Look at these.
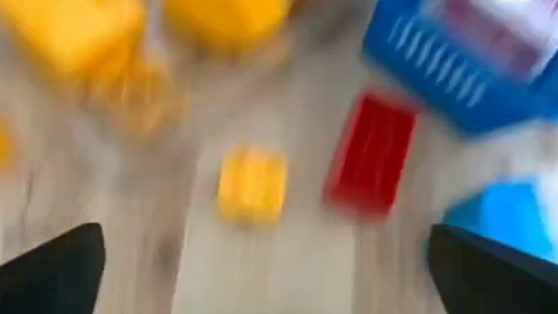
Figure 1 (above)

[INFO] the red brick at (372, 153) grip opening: 3.5 centimeters
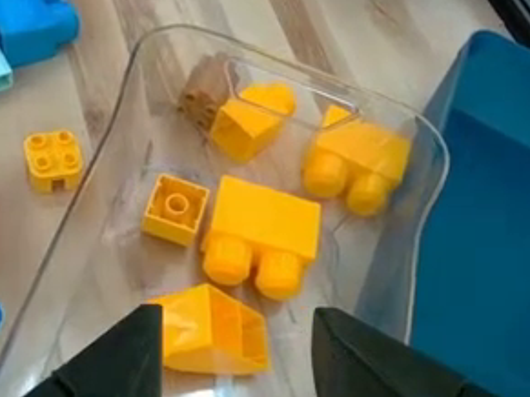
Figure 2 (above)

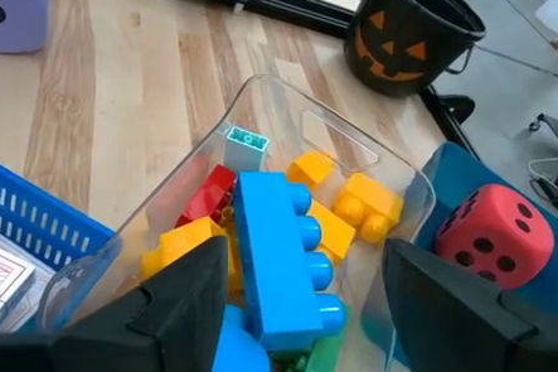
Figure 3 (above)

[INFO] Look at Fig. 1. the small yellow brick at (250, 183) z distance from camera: 22.0 centimeters
